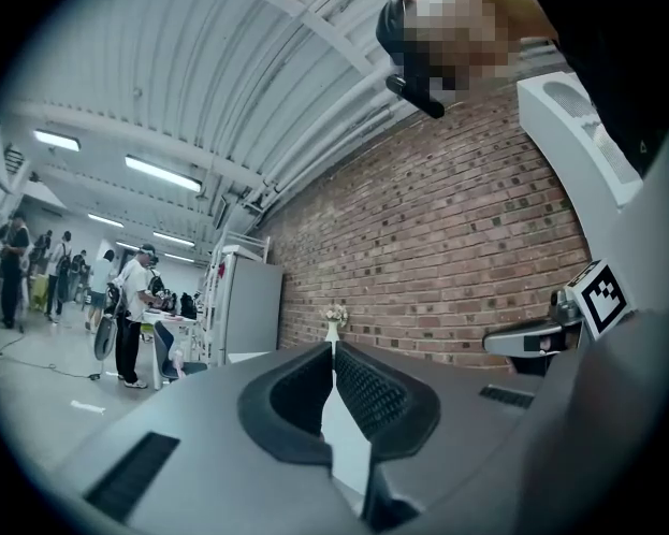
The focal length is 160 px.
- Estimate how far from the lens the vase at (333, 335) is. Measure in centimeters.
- The vase at (333, 335) has a depth from the camera of 100.1 cm.
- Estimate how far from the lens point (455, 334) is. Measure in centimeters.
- Point (455, 334) has a depth from the camera of 61.6 cm.
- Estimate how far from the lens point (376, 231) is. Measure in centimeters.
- Point (376, 231) has a depth from the camera of 106.1 cm.
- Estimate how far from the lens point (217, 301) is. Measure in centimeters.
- Point (217, 301) has a depth from the camera of 137.1 cm.
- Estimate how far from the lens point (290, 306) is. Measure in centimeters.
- Point (290, 306) has a depth from the camera of 159.8 cm.
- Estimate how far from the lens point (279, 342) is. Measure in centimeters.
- Point (279, 342) has a depth from the camera of 161.2 cm.
